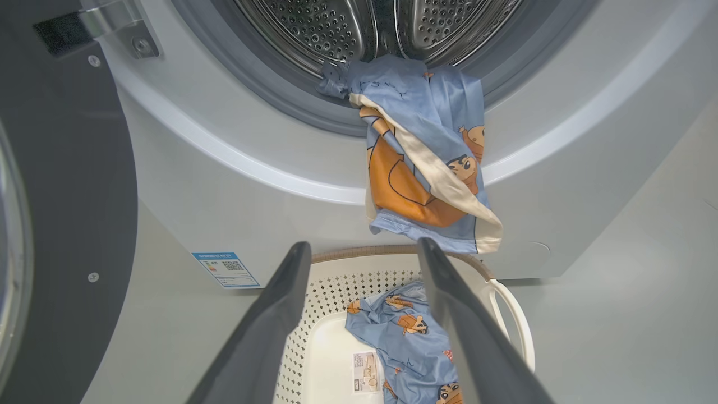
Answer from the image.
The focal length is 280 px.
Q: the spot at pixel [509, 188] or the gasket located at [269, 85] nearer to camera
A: The gasket located at [269, 85]
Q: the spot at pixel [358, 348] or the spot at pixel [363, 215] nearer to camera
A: The spot at pixel [363, 215]
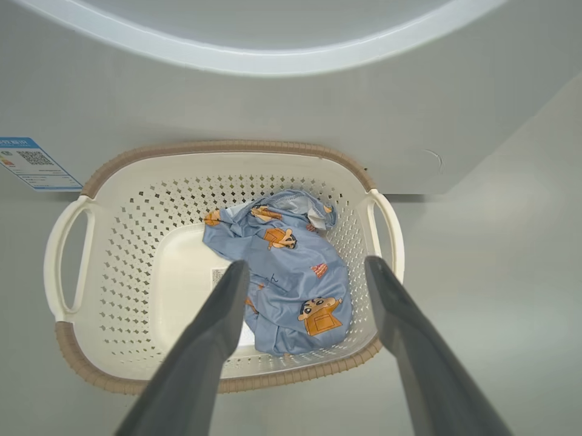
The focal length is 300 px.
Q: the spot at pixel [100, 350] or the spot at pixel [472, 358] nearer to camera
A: The spot at pixel [100, 350]
